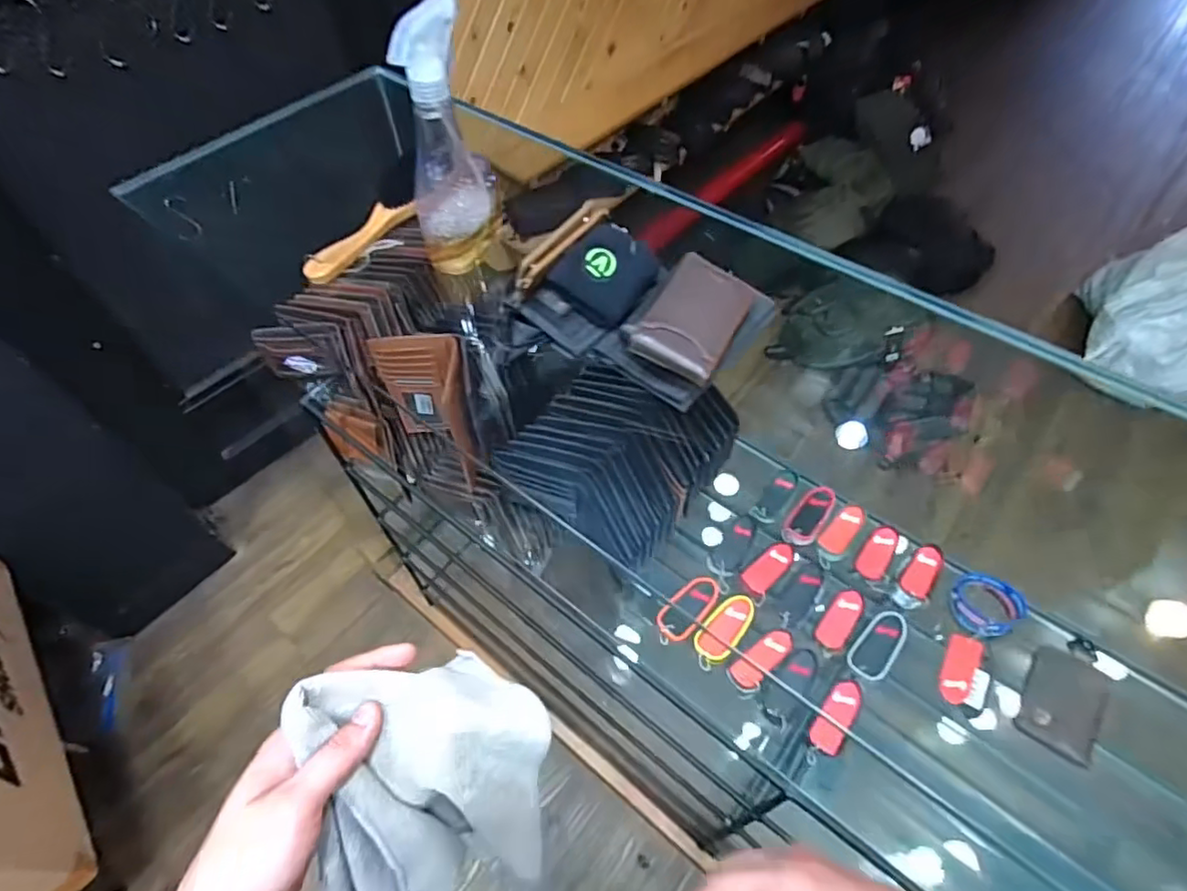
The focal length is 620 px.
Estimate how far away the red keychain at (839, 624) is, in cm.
69.4
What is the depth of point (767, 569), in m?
0.723
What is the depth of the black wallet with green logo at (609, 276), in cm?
54.4
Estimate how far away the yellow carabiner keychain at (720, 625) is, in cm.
68.4
